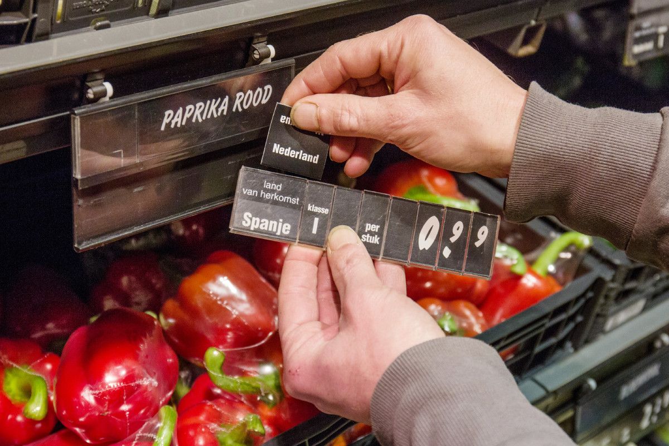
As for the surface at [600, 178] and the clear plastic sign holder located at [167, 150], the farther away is the surface at [600, 178].
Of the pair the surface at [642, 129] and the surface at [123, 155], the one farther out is the surface at [642, 129].
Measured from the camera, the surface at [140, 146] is 25.3 inches away.
